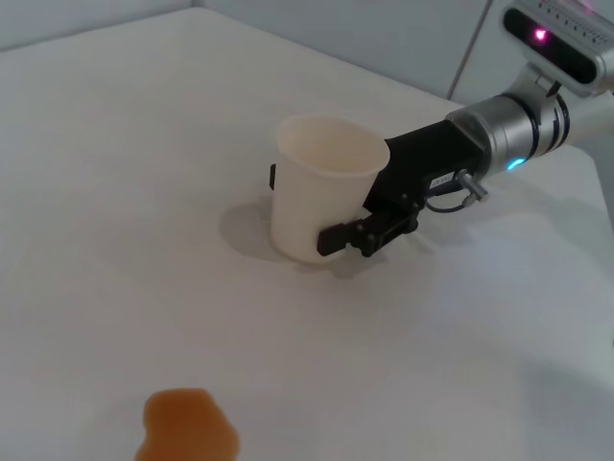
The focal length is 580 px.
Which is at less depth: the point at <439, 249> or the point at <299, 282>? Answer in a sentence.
Comparing how far the point at <439, 249> and the point at <299, 282> are from the camera, the nearer is the point at <299, 282>.
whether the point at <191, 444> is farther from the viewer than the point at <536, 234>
no
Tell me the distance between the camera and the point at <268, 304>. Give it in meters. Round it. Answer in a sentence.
The point at <268, 304> lies at roughly 0.36 metres from the camera.
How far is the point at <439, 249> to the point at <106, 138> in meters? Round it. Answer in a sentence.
The distance from the point at <439, 249> to the point at <106, 138> is 0.28 metres.
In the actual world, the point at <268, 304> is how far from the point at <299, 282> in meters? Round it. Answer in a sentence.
A straight line from the point at <268, 304> to the point at <299, 282> would be 0.03 metres long.
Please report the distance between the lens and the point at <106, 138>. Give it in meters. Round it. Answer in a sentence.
Relative to the camera, the point at <106, 138> sits at a depth of 0.47 metres.
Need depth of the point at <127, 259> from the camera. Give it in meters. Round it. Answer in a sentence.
The camera depth at the point at <127, 259> is 0.35 metres.
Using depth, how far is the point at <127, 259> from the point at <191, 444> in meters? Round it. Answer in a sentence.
The estimated distance from the point at <191, 444> to the point at <127, 259> is 0.13 metres.
